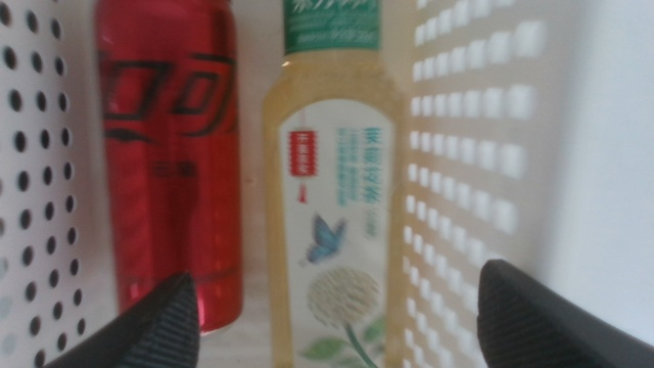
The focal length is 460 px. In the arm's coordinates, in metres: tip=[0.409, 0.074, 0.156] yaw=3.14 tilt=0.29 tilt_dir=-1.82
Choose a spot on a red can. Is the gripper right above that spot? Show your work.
Red can: pixel (169, 153)
Where the gripper would land: (325, 244)
Error right in the picture ≈ -0.058 m
Error up in the picture ≈ 0.040 m
Picture right, in the arm's axes = (cos(yaw), sin(yaw)) = (cos(3.14), sin(3.14)) = (-1.000, 0.002)
Picture up, in the arm's axes = (-sin(yaw), cos(yaw)) = (-0.002, -1.000)
Move = error right × picture right + error up × picture up = -0.058 × (-1.000, 0.002) + 0.040 × (-0.002, -1.000) = (0.058, -0.040) m
Goal = tip + move = (0.409, 0.074) + (0.058, -0.040) = (0.467, 0.034) m
Length of the move = √(0.058² + (-0.040)²) = 0.070 m
Lined up (within 0.02 m)? 0.070 ≥ 0.02, so no
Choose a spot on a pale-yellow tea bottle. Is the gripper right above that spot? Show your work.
Pale-yellow tea bottle: pixel (332, 205)
Where the gripper would land: (325, 244)
Error right in the picture ≈ 0.004 m
Error up in the picture ≈ 0.016 m
Picture right, in the arm's axes = (cos(yaw), sin(yaw)) = (cos(3.14), sin(3.14)) = (-1.000, 0.002)
Picture up, in the arm's axes = (-sin(yaw), cos(yaw)) = (-0.002, -1.000)
Move = error right × picture right + error up × picture up = 0.004 × (-1.000, 0.002) + 0.016 × (-0.002, -1.000) = (-0.004, -0.016) m
Goal = tip + move = (0.409, 0.074) + (-0.004, -0.016) = (0.405, 0.058) m
Length of the move = √((-0.004)² + (-0.016)²) = 0.016 m
Lined up (within 0.02 m)? 0.016 < 0.02, so yes
